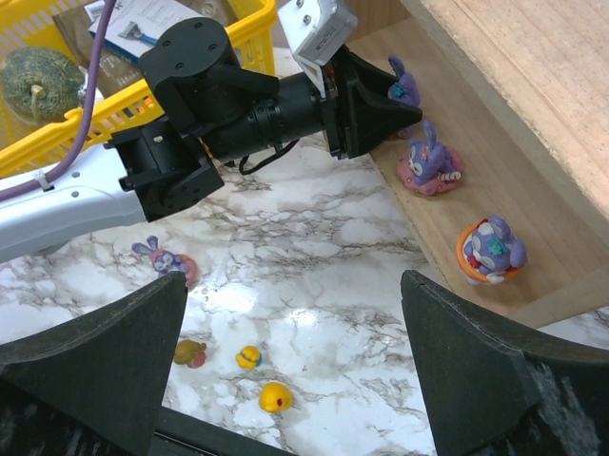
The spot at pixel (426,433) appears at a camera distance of 19.2 inches.
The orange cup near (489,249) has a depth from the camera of 11.0 inches.
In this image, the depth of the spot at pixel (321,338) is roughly 21.8 inches.
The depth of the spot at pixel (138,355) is 4.2 inches.
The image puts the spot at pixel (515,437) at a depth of 2.8 inches.
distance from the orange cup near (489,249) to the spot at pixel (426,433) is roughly 13.0 inches
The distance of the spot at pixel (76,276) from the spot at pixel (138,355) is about 25.6 inches.
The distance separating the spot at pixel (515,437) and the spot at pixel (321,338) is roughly 19.6 inches.
